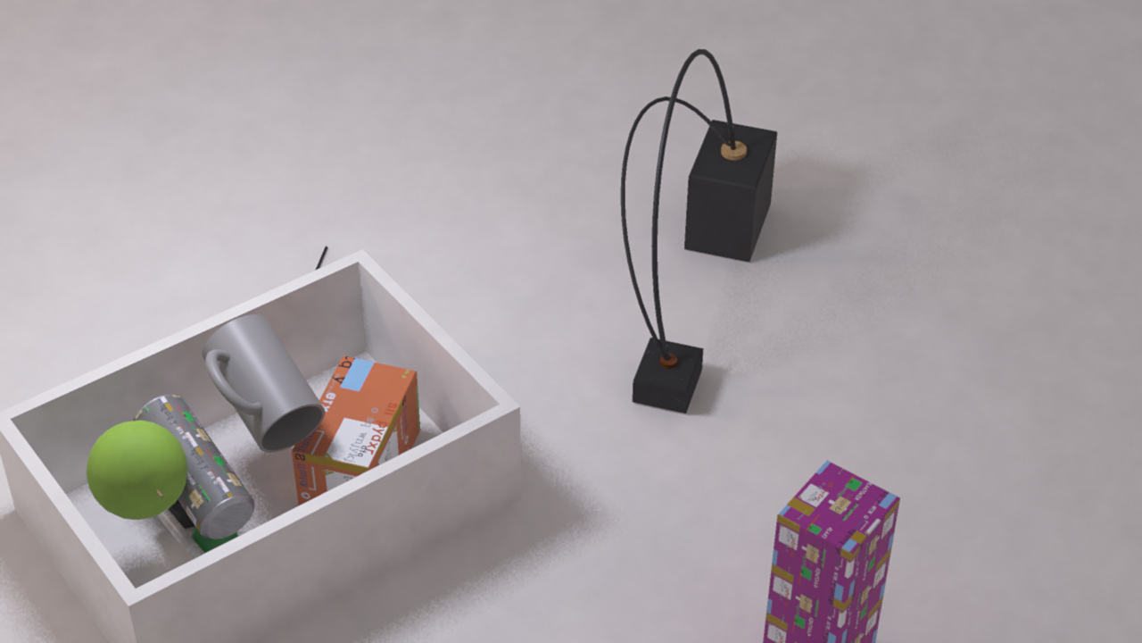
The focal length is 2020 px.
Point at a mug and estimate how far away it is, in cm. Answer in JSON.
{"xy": [262, 383], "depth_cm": 174.2}
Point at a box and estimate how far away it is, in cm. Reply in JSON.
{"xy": [358, 426], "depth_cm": 180.3}
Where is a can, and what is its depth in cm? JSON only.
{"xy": [206, 471], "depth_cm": 173.6}
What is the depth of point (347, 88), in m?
2.311
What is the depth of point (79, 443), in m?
1.822
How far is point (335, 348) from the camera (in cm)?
195.9
